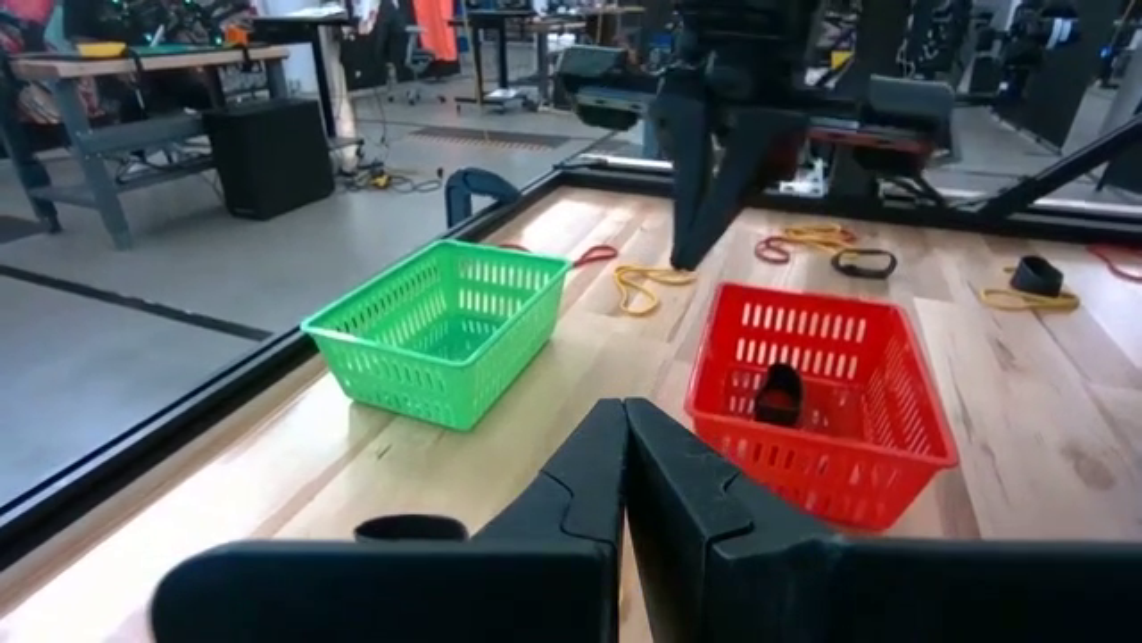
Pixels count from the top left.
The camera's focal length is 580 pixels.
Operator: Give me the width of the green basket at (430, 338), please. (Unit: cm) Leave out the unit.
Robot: 12.7
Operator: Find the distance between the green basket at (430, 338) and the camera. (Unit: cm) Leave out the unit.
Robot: 42.5
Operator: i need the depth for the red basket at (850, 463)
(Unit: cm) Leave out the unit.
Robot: 24.8
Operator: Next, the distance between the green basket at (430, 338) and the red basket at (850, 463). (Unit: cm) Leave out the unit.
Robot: 29.0
